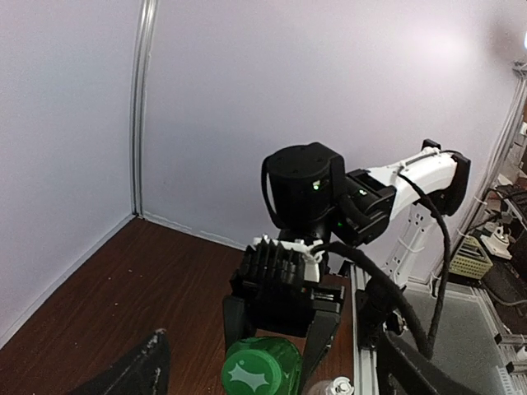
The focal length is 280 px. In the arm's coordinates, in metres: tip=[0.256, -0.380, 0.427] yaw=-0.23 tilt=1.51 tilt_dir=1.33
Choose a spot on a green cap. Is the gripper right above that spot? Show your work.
Green cap: at (260, 369)
Where the gripper would land: below the image
Error right in the image: about 0.001 m
Error up in the image: about 0.017 m
Image right, in the arm's axes = (cos(yaw), sin(yaw)) = (cos(-0.23), sin(-0.23)) = (0.974, -0.228)
Image up, in the arm's axes = (-sin(yaw), cos(yaw)) = (0.228, 0.974)
Move = error right * image right + error up * image up = 0.001 * (0.974, -0.228) + 0.017 * (0.228, 0.974) = (0.005, 0.016) m
Goal = tip + move = (0.256, -0.380) + (0.005, 0.016) = (0.261, -0.364) m
Length of the move = sqrt(0.005^2 + 0.016^2) = 0.017 m
Lined up (within 0.02 m)? 0.017 < 0.02, so yes
